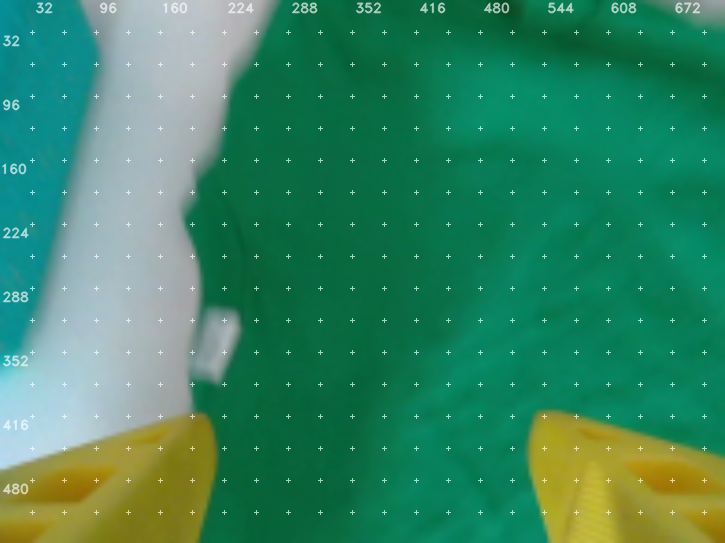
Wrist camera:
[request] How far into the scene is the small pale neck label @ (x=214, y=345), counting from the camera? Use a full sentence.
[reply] Along the camera's viewing axis, the small pale neck label @ (x=214, y=345) is 225 millimeters out.
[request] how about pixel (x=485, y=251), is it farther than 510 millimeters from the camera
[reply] no
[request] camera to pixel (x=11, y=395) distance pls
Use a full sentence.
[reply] Pixel (x=11, y=395) has a depth from the camera of 222 millimeters.
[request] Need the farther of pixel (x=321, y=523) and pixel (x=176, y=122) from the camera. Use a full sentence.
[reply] Of the pair pixel (x=321, y=523) and pixel (x=176, y=122), the one farther out is pixel (x=176, y=122).
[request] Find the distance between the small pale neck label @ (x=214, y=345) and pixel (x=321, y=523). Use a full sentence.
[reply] The estimated distance from pixel (x=321, y=523) to the small pale neck label @ (x=214, y=345) is 99 millimeters.
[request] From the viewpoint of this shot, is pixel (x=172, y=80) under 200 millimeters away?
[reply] no
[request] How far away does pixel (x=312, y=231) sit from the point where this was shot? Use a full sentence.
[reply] The distance from the camera to pixel (x=312, y=231) is 231 millimeters.
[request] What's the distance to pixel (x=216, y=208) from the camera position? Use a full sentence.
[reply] The z-distance from the camera to pixel (x=216, y=208) is 238 millimeters.
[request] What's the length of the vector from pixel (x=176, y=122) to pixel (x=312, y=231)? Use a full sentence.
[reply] The segment joining pixel (x=176, y=122) and pixel (x=312, y=231) has a length of 103 millimeters.
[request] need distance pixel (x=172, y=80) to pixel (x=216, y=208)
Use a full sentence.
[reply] Pixel (x=172, y=80) and pixel (x=216, y=208) sit about 85 millimeters from each other.
